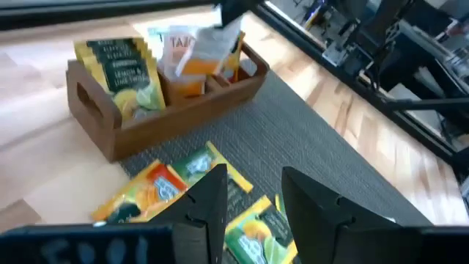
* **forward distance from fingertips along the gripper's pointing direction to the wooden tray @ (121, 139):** 10.0 cm
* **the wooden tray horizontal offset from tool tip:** 11.4 cm to the left
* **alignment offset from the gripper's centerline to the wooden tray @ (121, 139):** 11.4 cm to the left and 2.1 cm down
